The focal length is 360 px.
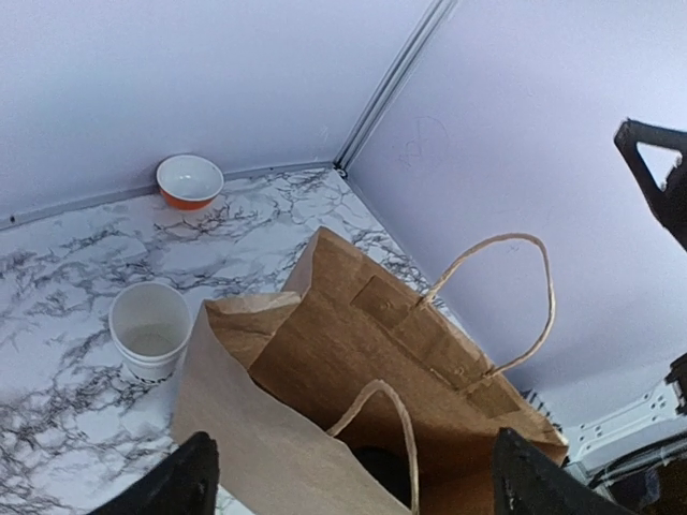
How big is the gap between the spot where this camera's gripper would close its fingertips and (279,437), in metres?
0.097

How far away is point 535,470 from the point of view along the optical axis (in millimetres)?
66

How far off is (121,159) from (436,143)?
2.033ft

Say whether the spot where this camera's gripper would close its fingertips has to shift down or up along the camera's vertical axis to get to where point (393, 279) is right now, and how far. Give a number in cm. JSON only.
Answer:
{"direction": "up", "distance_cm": 4.3}

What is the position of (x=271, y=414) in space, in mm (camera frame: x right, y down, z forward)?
(-39, 74, 165)

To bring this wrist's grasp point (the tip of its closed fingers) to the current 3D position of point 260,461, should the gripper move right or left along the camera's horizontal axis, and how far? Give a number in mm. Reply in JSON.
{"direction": "left", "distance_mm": 59}

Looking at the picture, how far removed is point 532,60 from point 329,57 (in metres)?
0.386

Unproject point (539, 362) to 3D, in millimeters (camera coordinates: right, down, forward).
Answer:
(410, 211, 694)

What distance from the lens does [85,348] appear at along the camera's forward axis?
0.373 metres

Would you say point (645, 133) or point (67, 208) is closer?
point (645, 133)

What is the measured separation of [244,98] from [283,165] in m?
0.235

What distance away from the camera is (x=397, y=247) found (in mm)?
797

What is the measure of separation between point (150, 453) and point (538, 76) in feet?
2.755

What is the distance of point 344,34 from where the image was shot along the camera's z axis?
1.902 feet

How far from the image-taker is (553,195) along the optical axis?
0.597 meters

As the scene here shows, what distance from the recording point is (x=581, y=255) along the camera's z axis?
58.5 cm

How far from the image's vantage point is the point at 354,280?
0.260 metres

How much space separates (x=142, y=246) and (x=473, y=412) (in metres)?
0.508

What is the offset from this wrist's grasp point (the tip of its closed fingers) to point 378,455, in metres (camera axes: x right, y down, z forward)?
(0.028, 0.142, 0.243)

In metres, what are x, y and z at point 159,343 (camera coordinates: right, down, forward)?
(-0.230, 0.096, 0.390)

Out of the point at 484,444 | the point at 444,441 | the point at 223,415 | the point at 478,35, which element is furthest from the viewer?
the point at 478,35

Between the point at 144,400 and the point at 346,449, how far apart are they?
1.129 ft

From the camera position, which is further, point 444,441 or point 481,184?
point 481,184

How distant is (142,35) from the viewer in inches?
14.38

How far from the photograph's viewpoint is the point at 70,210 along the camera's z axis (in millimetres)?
467

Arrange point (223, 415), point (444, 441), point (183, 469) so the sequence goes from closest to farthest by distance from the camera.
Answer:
1. point (183, 469)
2. point (223, 415)
3. point (444, 441)
